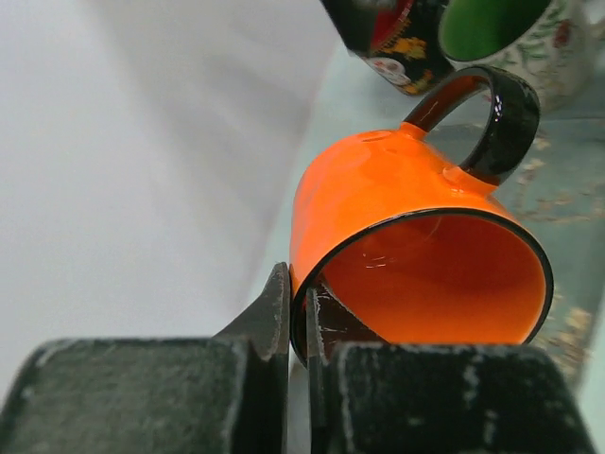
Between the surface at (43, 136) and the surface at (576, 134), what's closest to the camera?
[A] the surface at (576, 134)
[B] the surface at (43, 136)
[A] the surface at (576, 134)

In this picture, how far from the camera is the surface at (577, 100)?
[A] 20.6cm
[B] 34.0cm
[B] 34.0cm

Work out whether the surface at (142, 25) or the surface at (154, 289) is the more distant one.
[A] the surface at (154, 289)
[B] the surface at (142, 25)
[A] the surface at (154, 289)

